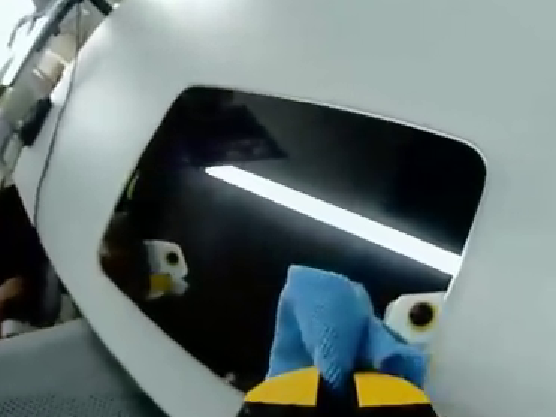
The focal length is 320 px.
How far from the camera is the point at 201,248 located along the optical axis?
0.582 ft

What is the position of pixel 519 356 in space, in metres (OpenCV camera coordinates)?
(0.101, 0.063, 0.094)

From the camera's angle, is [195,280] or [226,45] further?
[226,45]

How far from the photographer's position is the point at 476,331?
10.7 cm

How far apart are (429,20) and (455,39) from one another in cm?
2.7

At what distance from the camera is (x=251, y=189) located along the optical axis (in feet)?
0.57

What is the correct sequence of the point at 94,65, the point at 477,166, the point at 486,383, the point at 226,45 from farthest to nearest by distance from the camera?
the point at 94,65 → the point at 226,45 → the point at 477,166 → the point at 486,383

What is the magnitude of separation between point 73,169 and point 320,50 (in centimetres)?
28.7

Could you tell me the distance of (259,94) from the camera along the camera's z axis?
0.652 ft

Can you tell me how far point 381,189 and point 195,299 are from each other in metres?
0.12

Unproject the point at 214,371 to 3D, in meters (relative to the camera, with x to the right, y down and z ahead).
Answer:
(-0.036, 0.085, 0.150)

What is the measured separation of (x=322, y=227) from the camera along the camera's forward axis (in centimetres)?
14.9

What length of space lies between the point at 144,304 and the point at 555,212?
0.24m

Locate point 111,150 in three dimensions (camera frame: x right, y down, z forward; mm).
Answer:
(-162, -57, 271)

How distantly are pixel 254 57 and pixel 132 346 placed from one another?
22.5 cm

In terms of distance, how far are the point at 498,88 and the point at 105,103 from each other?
37.7 cm

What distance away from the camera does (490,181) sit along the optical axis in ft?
0.41

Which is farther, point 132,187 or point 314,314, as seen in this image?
point 132,187

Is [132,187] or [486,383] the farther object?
[132,187]

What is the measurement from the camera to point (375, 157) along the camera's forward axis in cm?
14.9

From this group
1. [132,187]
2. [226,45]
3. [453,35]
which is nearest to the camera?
[453,35]

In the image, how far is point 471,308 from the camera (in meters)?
0.11

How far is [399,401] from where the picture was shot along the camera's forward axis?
75mm
